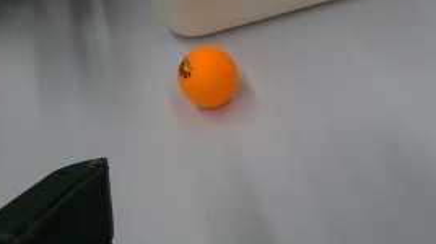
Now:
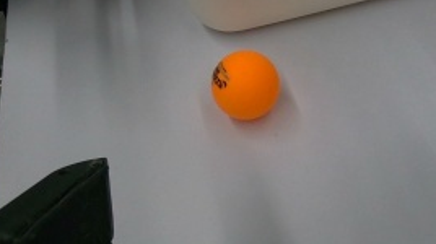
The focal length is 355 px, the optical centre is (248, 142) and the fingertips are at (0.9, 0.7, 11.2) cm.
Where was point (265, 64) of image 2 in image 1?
[225, 57]
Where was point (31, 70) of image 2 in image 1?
[13, 78]
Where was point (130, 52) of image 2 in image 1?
[105, 58]
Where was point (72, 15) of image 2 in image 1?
[49, 29]
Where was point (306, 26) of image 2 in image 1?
[261, 28]
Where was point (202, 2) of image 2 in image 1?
[167, 8]
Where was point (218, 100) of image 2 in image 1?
[185, 90]
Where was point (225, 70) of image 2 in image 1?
[189, 62]
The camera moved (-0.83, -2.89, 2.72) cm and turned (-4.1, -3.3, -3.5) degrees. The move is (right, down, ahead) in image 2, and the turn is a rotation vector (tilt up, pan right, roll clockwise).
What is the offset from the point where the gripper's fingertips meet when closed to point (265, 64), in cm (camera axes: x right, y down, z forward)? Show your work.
Same point in image 1: (225, 57)
Lens distortion: small
Without the rotation = (225, 57) rotated by (4.1, 3.3, 3.5) degrees = (251, 29)
Disparity in y = 29 - 64 = -35 px
Pixels from centre = 29 - 142 = -113 px
Depth = (focal length · move down - pixels from centre · move ahead) / disparity = (355 · (-2.89) - (-113) · 2.72) / (-35) = (-1025.95 - (-307.36)) / (-35) = -718.59 / (-35) = 20.5 cm
Right of the camera = (x - centre x) · depth / focal length = (265 - 248) · 20.5 / 355 = 1.0 cm
Down from the camera = (y - centre y) · depth / focal length = (64 - 142) · 20.5 / 355 = -4.5 cm
From the fingertips = (right, down, depth) - fingertips = (1.0, -4.5, 20.5) - (0.9, 0.7, 11.2) = (0.1, -5.2, 9.3) cm
Would closing now pinch that exact spot? no
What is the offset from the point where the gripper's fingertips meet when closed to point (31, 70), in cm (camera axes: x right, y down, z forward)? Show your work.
Same point in image 1: (13, 78)
Lens distortion: small
Without the rotation = (13, 78) rotated by (4.1, 3.3, 3.5) degrees = (43, 41)
Disparity in y = 41 - 70 = -29 px
Pixels from centre = 41 - 142 = -101 px
Depth = (focal length · move down - pixels from centre · move ahead) / disparity = (355 · (-2.89) - (-101) · 2.72) / (-29) = (-1025.95 - (-274.72)) / (-29) = -751.23 / (-29) = 25.9 cm
Right of the camera = (x - centre x) · depth / focal length = (31 - 248) · 25.9 / 355 = -15.8 cm
Down from the camera = (y - centre y) · depth / focal length = (70 - 142) · 25.9 / 355 = -5.3 cm
From the fingertips = (right, down, depth) - fingertips = (-15.8, -5.3, 25.9) - (0.9, 0.7, 11.2) = (-16.7, -6.0, 14.7) cm
Would closing now pinch that exact spot? no
